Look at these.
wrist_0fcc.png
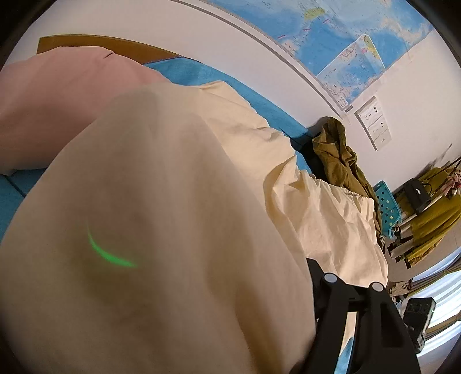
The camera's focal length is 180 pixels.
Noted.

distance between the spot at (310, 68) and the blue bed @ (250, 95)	15cm.
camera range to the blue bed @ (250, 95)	31cm.
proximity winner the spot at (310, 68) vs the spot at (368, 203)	The spot at (310, 68).
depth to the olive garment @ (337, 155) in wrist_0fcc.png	35cm.
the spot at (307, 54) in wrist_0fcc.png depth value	24cm.
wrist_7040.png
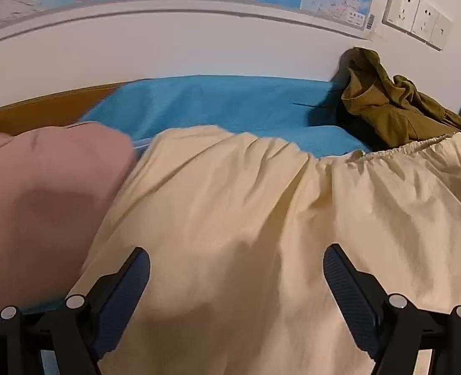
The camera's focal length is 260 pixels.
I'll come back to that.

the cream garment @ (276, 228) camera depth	17cm.
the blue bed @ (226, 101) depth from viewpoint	35cm.
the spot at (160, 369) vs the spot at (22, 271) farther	The spot at (22, 271).
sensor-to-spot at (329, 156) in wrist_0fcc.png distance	34cm.
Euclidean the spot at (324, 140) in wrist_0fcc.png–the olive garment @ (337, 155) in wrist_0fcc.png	5cm.
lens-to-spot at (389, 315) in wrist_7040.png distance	6cm.
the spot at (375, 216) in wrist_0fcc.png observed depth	41cm.
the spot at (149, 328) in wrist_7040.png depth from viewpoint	12cm.
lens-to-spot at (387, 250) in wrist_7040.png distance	17cm.
